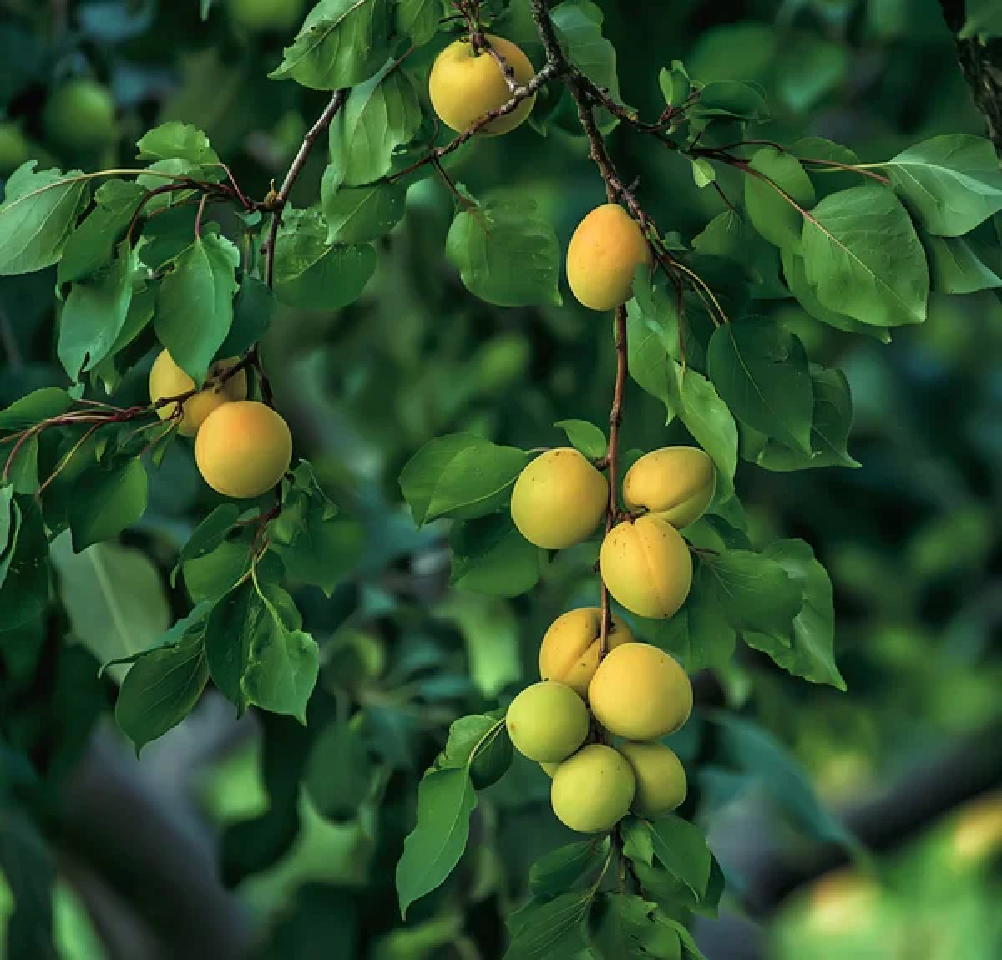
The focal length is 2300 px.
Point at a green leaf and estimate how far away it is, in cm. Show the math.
Position in the image: (201, 294)
Edge pixels: (184, 371), (212, 234)
Span in pixels = √((212 - 184)² + (371 - 234)²) = 140 px
Physical span ≈ 5.2 cm
Distance = focal length · physical span / span in pixels = 2300 · 5.2 / 140 = 85.4 cm
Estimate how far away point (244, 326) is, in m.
0.87
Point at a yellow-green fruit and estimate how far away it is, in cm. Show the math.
Position in the image: (478, 85)
Edge pixels: (428, 89), (531, 77)
Span in pixels = √((531 - 428)² + (89 - 77)²) = 104 px
Physical span ≈ 4.1 cm
Distance = focal length · physical span / span in pixels = 2300 · 4.1 / 104 = 90.7 cm
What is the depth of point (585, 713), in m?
0.87
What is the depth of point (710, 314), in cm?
90.1
